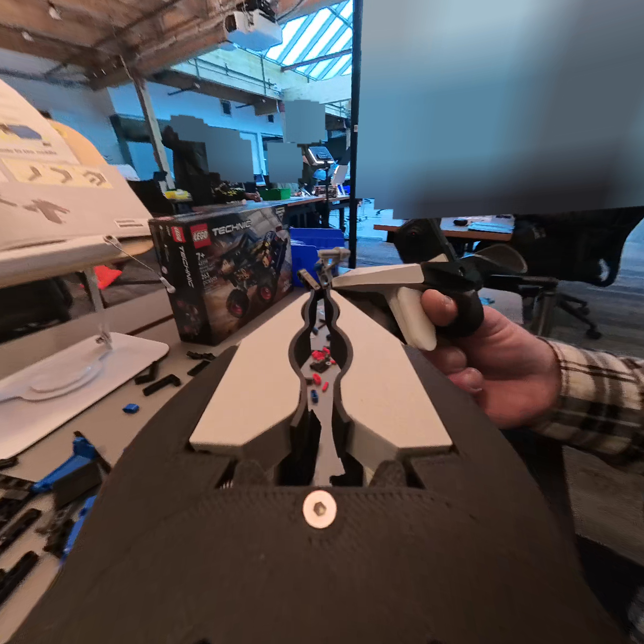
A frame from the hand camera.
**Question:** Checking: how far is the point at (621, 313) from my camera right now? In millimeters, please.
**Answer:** 1950

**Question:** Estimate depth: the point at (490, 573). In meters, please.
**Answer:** 0.042

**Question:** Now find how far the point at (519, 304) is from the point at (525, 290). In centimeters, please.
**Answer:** 4.1

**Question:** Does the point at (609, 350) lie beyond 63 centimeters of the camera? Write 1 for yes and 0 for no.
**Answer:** 1

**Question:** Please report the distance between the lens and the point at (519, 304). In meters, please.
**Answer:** 0.534

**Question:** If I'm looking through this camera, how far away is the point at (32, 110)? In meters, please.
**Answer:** 0.375

